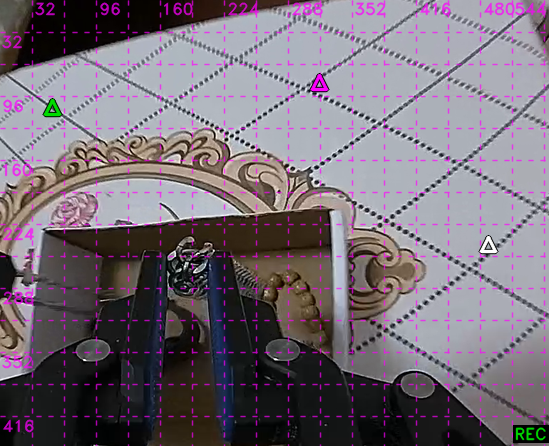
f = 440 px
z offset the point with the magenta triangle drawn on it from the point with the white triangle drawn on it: 5 centimeters
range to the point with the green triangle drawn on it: 36 centimeters
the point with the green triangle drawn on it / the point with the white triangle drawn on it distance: 38 centimeters
